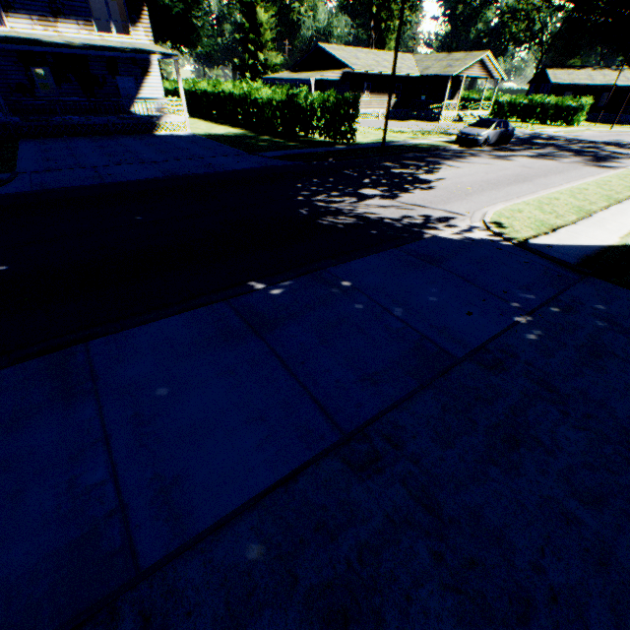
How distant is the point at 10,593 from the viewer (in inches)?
92.0

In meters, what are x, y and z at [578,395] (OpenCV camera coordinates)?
(3.41, 1.04, 4.08)

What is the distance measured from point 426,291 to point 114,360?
520 centimetres

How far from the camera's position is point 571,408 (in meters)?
3.91

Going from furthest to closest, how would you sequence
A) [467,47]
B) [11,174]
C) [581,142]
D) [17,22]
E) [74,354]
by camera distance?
[467,47]
[581,142]
[17,22]
[11,174]
[74,354]

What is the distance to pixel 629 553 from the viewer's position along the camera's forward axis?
106 inches

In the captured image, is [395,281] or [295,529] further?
[395,281]

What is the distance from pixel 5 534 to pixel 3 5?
1206 inches

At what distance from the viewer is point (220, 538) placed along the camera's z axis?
8.77ft

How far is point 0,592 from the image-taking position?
2338mm

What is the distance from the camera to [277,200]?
10.4m

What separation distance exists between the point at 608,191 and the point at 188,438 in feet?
55.9

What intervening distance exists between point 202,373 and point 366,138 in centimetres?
2490

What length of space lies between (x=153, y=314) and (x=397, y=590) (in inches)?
187

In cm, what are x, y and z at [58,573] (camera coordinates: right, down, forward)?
(-199, 200, 244)

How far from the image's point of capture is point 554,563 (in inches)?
103

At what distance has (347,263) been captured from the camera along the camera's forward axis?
6.82 metres

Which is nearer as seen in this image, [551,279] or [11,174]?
[551,279]

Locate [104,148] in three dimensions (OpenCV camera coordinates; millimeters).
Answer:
(-11415, -9063, 17109)

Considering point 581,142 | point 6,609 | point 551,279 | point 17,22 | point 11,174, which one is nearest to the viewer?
point 6,609

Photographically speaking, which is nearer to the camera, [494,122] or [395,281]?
[395,281]

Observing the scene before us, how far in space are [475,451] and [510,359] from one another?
5.96 feet

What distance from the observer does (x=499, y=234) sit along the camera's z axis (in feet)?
27.3
